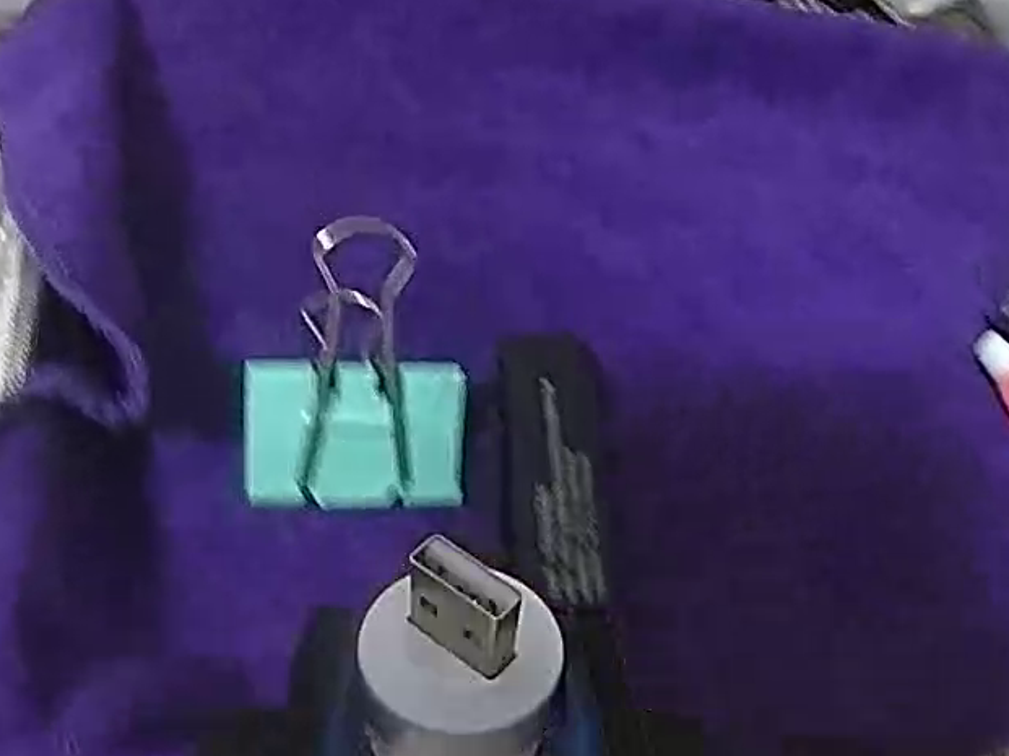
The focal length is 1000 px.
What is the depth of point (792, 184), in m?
0.276
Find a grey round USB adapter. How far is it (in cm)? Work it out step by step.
Pixel: (455, 693)
Edge pixels: (358, 627), (543, 732)
Apparent size = sqrt((543 - 358)^2 + (732 - 627)^2) = 213 px
Physical size: about 2.4 cm
Distance = focal length * physical size / apparent size = 1000 * 2.4 / 213 = 11.3 cm
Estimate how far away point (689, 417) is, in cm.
21.9
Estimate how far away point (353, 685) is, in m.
0.107
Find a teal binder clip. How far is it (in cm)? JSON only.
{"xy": [353, 433], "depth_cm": 18.7}
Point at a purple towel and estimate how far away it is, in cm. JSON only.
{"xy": [634, 165], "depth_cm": 26.7}
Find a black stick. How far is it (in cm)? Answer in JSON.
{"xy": [553, 465], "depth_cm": 19.3}
